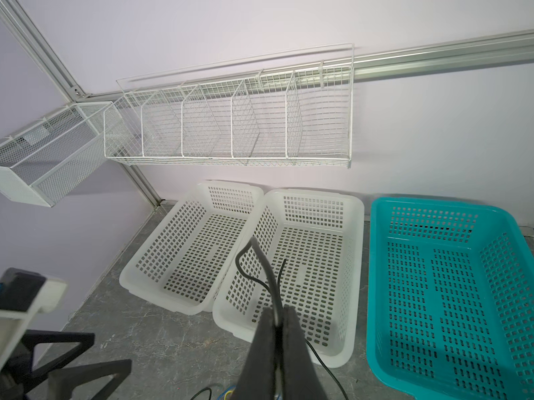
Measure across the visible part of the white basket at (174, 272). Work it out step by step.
Actual size ≈ 36.2 cm
Edges: (159, 306), (216, 181)
Size in the image = sqrt((216 - 159)^2 + (306 - 181)^2) = 137 px
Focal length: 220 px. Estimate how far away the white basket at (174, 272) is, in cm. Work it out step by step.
Depth = focal length * actual size / size in the image = 220 * 36.2 / 137 = 58.1 cm
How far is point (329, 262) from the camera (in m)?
0.56
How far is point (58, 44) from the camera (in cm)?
56.2
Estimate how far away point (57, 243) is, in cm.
62.2
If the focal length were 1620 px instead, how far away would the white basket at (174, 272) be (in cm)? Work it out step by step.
Depth = focal length * actual size / size in the image = 1620 * 36.2 / 137 = 428.1 cm
